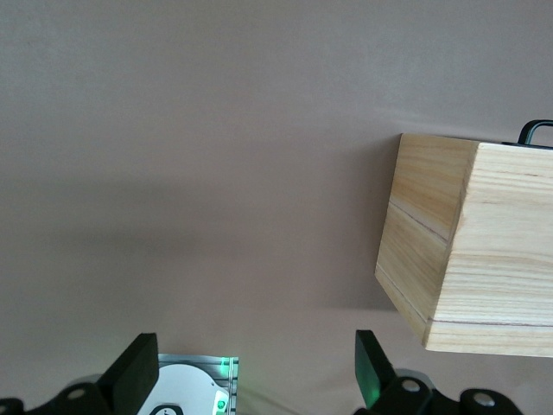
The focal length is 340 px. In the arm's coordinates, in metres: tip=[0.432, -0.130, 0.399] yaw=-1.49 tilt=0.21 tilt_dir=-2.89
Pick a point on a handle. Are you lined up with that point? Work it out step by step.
Handle: pixel (529, 129)
Spot straight below the gripper: (263, 176)
Error right in the picture ≈ 0.314 m
Error up in the picture ≈ 0.079 m
Picture right, in the arm's axes = (cos(yaw), sin(yaw)) = (cos(-1.49), sin(-1.49)) = (0.081, -0.997)
Picture up, in the arm's axes = (-sin(yaw), cos(yaw)) = (0.997, 0.081)
Move = error right × picture right + error up × picture up = 0.314 × (0.081, -0.997) + 0.079 × (0.997, 0.081) = (0.104, -0.307) m
New position = tip + move = (0.432, -0.130) + (0.104, -0.307) = (0.536, -0.437) m
Length of the move = √(0.104² + (-0.307)²) = 0.324 m
Lined up (within 0.02 m)? 0.324 ≥ 0.02, so no
